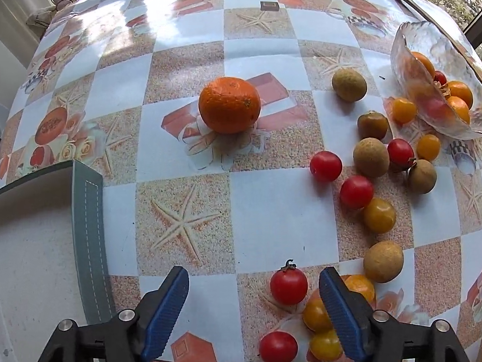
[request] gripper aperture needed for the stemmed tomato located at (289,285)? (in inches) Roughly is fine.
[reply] 1 inch
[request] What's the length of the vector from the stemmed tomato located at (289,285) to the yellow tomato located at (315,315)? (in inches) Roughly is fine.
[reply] 1 inch
